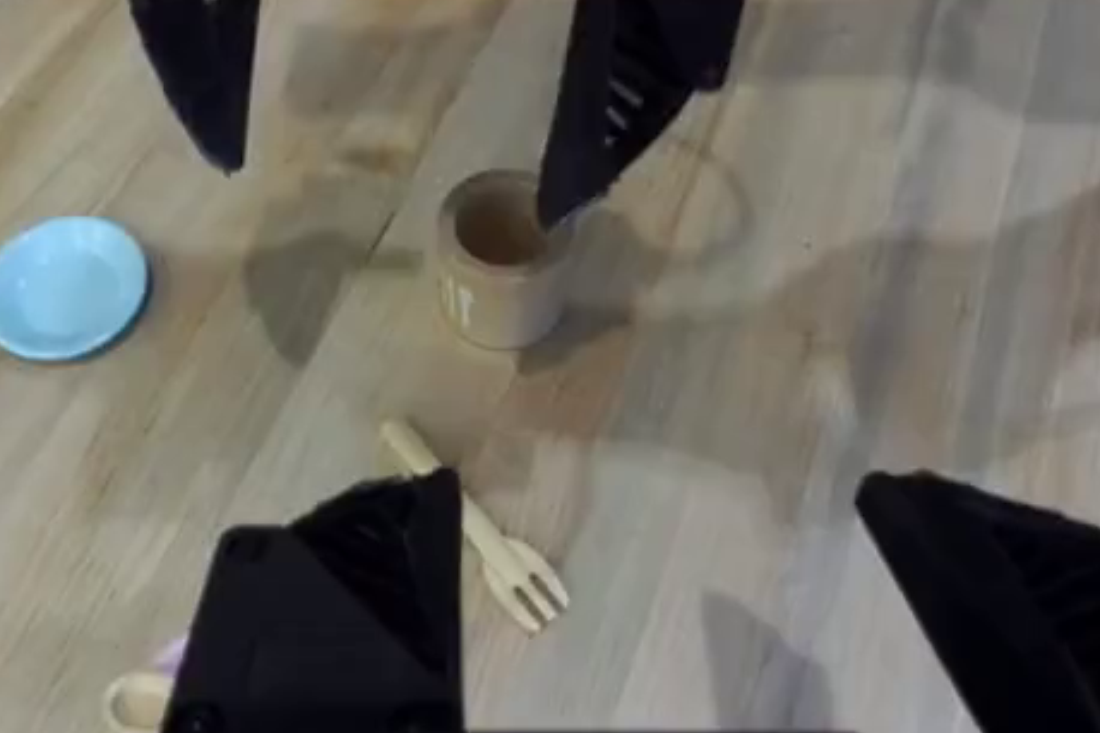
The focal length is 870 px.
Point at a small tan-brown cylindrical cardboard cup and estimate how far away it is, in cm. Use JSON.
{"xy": [510, 294], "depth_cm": 36.6}
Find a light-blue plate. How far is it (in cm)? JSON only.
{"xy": [68, 275], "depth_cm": 42.5}
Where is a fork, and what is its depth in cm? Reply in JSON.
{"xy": [522, 577], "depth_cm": 36.0}
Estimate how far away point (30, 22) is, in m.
0.51
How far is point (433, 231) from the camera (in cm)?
43.7
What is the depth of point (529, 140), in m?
0.46
